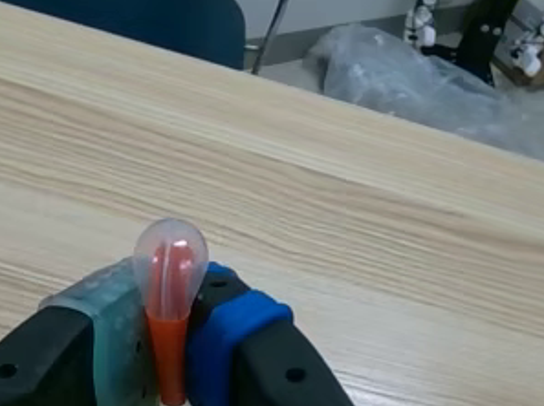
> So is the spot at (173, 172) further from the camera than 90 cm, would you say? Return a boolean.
False
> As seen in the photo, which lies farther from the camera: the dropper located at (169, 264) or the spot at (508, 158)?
The spot at (508, 158).
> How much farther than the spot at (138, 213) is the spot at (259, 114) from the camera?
~8 cm.
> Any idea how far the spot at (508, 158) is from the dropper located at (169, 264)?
~42 cm.
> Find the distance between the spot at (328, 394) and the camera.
~8 cm.
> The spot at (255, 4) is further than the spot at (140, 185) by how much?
~114 cm.
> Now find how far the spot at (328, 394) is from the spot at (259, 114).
~39 cm.
